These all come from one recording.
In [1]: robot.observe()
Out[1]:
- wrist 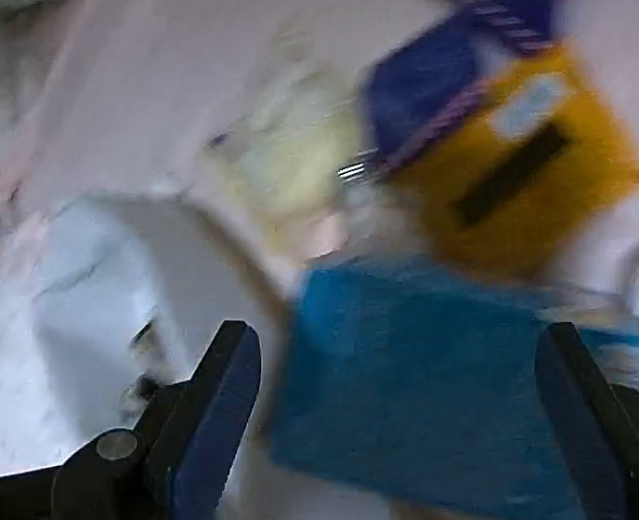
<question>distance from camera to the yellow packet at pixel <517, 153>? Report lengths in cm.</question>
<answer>20.1 centimeters</answer>
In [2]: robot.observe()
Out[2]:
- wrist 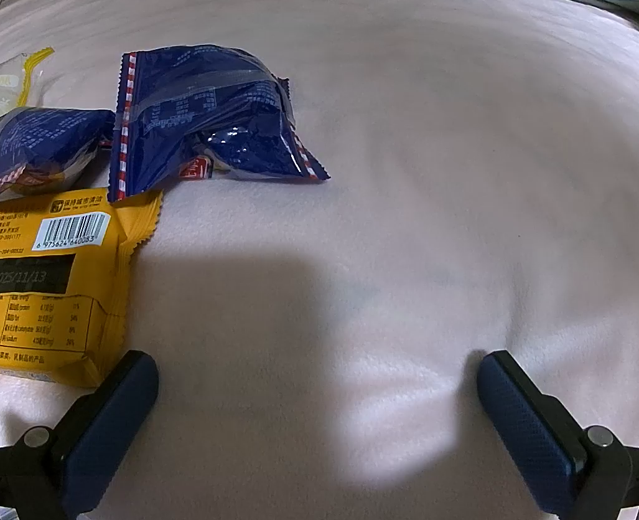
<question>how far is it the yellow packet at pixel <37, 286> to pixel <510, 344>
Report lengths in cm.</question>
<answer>13.6 centimeters</answer>
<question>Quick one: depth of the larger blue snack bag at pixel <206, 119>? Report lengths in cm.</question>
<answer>11.1 centimeters</answer>
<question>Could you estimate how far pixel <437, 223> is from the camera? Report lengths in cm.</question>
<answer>12.0 centimeters</answer>
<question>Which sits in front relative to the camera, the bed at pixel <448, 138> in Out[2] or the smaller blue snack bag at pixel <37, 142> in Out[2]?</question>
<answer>the smaller blue snack bag</answer>
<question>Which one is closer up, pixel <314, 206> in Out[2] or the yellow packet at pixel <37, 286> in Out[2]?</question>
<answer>the yellow packet at pixel <37, 286> in Out[2]</answer>
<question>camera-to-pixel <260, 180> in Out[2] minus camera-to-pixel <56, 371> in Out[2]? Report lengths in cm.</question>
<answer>4.9 centimeters</answer>
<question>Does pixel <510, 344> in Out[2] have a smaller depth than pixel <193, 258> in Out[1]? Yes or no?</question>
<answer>yes</answer>
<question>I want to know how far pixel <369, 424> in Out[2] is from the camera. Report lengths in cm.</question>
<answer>8.7 centimeters</answer>
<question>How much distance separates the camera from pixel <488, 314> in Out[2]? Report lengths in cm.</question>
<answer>10.2 centimeters</answer>
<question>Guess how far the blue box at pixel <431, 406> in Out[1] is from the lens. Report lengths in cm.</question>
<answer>13.5 centimeters</answer>
